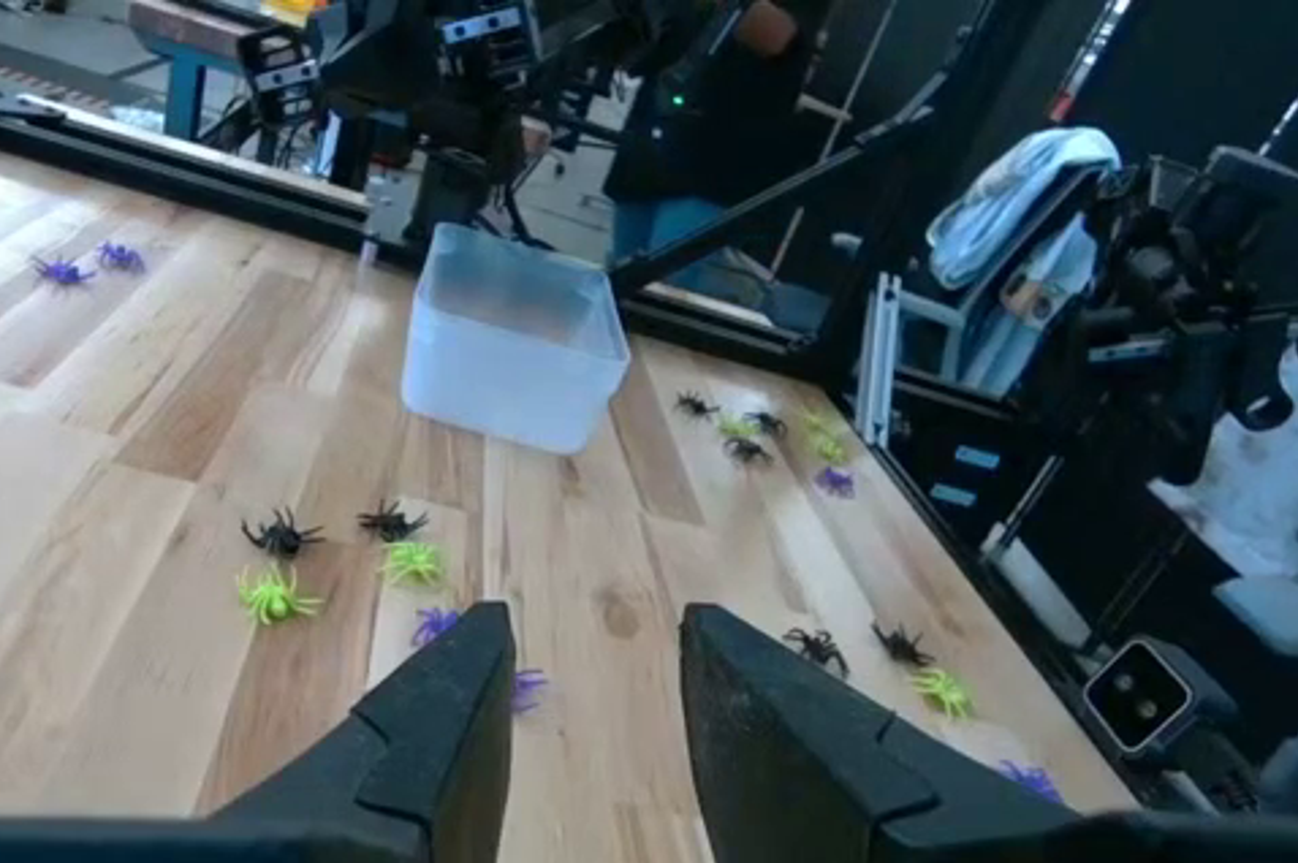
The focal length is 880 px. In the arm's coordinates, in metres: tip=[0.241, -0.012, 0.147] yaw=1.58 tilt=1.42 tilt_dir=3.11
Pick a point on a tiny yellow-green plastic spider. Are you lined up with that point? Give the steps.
Tiny yellow-green plastic spider: at (270, 598)
Going straight down, the gripper lands: below the picture
Offset right in the picture ≈ -0.070 m
Offset up in the picture ≈ 0.195 m
Picture right, in the arm's axes = (cos(yaw), sin(yaw)) = (cos(1.58), sin(1.58)) = (-0.009, 1.000)
Picture up, in the arm's axes = (-sin(yaw), cos(yaw)) = (-1.000, -0.009)
Move = offset right * picture right + offset up * picture up = -0.070 * (-0.009, 1.000) + 0.195 * (-1.000, -0.009) = (-0.194, -0.072) m
Goal = tip + move = (0.241, -0.012) + (-0.194, -0.072) = (0.047, -0.084) m
Distance to move = sqrt((-0.194)^2 + (-0.072)^2) = 0.207 m
Lined up (within 0.02 m)? 0.207 >= 0.02, so no
